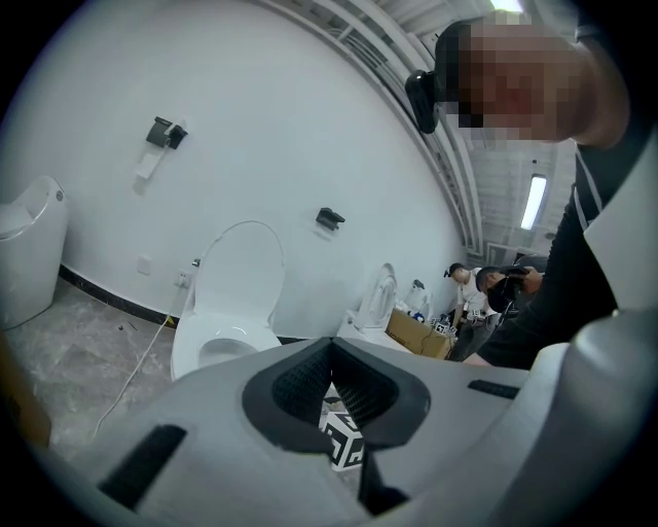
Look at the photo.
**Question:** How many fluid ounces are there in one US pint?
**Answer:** There are 16 US fluid ounces in one US pint.

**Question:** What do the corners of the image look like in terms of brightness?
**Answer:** The corners are dark, as the wide lens leaves a black border around the view.

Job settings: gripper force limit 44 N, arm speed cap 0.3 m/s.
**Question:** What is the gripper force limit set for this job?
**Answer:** 44 N

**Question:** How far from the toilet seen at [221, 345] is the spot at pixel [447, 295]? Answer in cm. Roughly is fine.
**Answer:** The straight-line distance between the spot at pixel [447, 295] and the toilet seen at [221, 345] is 421 cm.

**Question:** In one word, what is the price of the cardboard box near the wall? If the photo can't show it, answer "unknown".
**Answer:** Unknown

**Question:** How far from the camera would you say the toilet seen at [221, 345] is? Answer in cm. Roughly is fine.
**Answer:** From where the picture was taken, the toilet seen at [221, 345] is about 47 cm away.

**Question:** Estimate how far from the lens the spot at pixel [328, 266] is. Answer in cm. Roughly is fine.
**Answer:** The spot at pixel [328, 266] is at a depth of 118 cm.

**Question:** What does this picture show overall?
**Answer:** A fisheye view past a gripper's dark jaws shows a white-walled room with several toilets, a cardboard box and a few people on the right.

